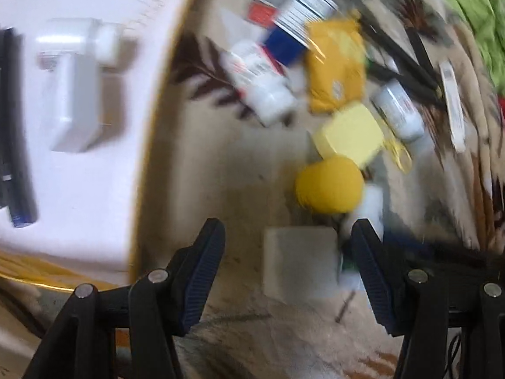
the depth at the small white bottle located at (257, 80)?
(A) 31.8 centimetres
(B) 17.1 centimetres
(B)
How wide do my fingers need to spread to hold the small white bottle located at (257, 80)?
(A) 3.1 centimetres
(B) 5.5 centimetres
(A)
